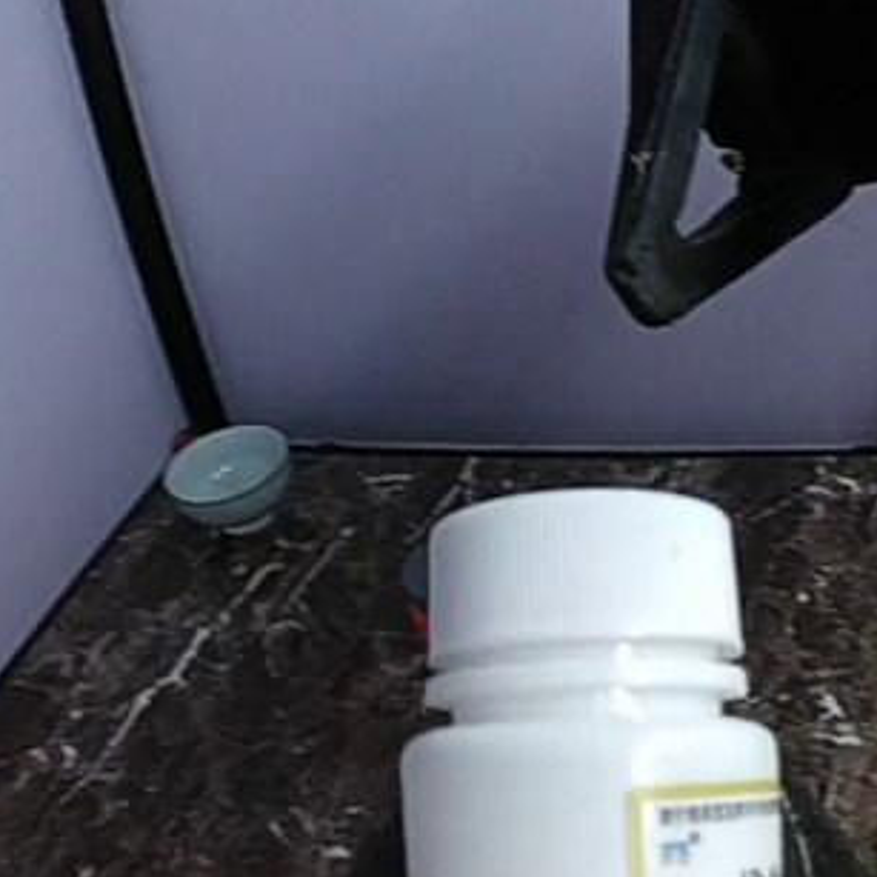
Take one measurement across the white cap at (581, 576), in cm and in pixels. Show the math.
Physical span ≈ 2.7 cm
Edge pixels: (430, 582), (733, 570)
Span in pixels = √((733 − 430)² + (582 − 570)²) = 303 px
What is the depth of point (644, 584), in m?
0.08
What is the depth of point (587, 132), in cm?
75.3
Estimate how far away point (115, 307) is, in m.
0.84
